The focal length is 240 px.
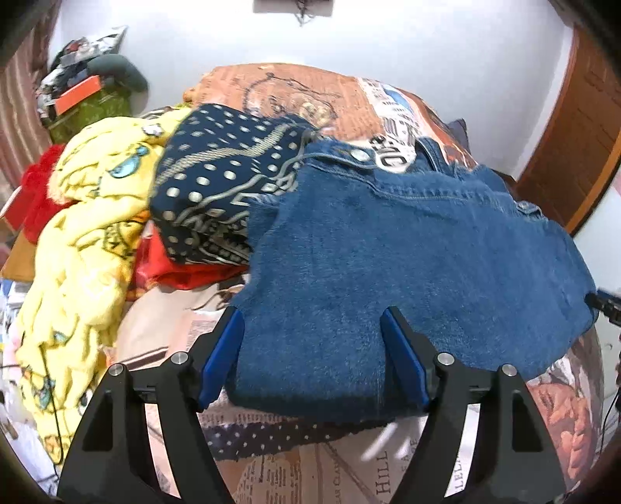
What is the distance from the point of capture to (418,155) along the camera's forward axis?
0.255 m

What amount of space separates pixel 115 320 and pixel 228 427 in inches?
7.07

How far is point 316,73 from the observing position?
54.4 centimetres

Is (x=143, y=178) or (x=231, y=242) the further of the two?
(x=143, y=178)

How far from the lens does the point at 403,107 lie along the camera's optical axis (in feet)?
1.547

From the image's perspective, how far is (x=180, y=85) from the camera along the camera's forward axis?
3.327 ft

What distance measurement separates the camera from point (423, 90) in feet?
3.671

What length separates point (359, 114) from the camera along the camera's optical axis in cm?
45.8

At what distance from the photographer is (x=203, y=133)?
0.216 m

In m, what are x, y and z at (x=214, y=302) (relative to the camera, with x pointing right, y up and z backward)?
(-0.095, -0.051, -0.216)

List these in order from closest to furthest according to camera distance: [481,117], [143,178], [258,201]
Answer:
[258,201] < [143,178] < [481,117]

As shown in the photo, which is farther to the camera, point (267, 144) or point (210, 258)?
point (267, 144)

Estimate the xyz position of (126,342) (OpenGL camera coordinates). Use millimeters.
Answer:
(-196, -99, -181)

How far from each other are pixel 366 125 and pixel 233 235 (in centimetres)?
37.1

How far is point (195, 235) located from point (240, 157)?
3.42 inches

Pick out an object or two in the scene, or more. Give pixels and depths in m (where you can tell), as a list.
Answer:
- navy dotted garment [225, 182]: 0.181 m
- yellow cartoon blanket [85, 233]
- folded jeans [408, 271]
- red cloth [183, 271]: 0.229 m

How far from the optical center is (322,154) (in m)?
0.195

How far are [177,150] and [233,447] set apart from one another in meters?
0.269
